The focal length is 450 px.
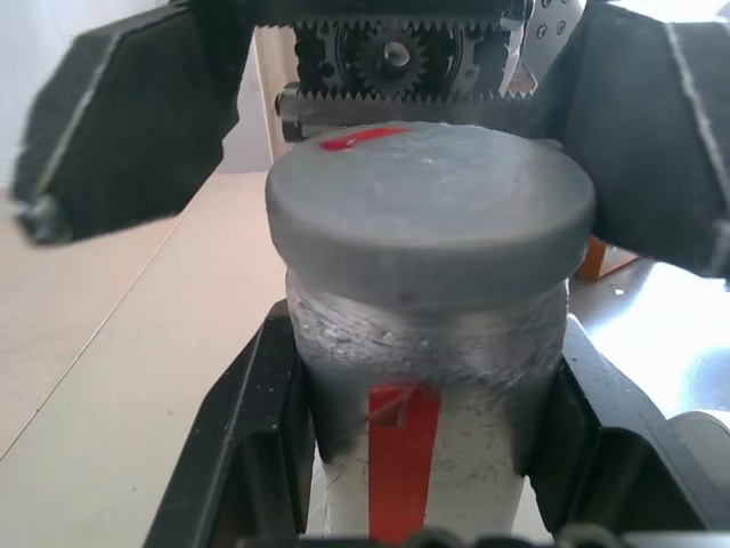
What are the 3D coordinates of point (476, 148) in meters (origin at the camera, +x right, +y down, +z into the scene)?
(0.017, -0.019, 0.068)

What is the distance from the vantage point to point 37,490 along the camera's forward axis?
0.25 meters

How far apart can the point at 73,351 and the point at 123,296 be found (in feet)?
0.26

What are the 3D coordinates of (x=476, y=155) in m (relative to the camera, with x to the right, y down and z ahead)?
(0.017, -0.018, 0.067)

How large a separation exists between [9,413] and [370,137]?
0.35 metres

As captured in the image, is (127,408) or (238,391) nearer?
(238,391)

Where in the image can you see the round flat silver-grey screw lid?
(431, 216)

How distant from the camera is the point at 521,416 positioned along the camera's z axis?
6.7 cm

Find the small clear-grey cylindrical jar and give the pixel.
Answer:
[422,387]

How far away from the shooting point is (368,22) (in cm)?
9.1

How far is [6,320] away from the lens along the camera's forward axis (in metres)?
0.40

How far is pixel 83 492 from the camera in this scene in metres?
0.25

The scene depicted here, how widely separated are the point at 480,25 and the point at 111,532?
27.5 cm

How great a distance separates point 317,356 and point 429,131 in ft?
0.14

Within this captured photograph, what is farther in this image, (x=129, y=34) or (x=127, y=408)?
(x=127, y=408)

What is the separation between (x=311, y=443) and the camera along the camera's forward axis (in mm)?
79

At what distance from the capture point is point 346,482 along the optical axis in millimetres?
76

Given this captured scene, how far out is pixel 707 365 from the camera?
1.253 ft

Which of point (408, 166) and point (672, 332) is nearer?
point (408, 166)
